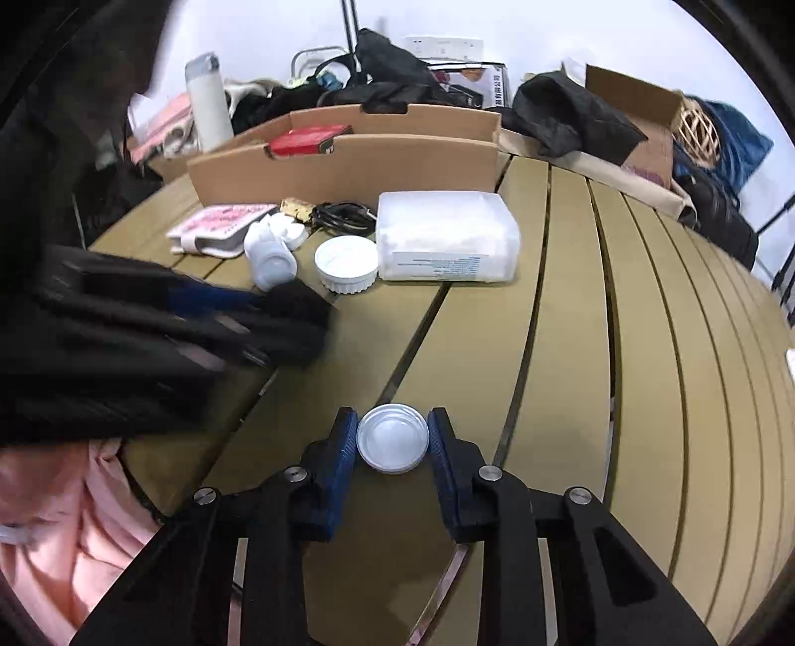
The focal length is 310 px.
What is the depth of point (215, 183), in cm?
25.0
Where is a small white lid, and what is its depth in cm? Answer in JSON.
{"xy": [393, 438], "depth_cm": 12.2}
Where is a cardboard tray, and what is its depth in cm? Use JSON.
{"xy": [348, 159], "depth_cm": 20.8}
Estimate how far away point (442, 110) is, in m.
0.31
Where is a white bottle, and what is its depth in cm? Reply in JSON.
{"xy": [271, 254], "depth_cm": 16.6}
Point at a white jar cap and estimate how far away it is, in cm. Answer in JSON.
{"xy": [346, 264], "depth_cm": 17.8}
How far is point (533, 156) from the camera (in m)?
0.37
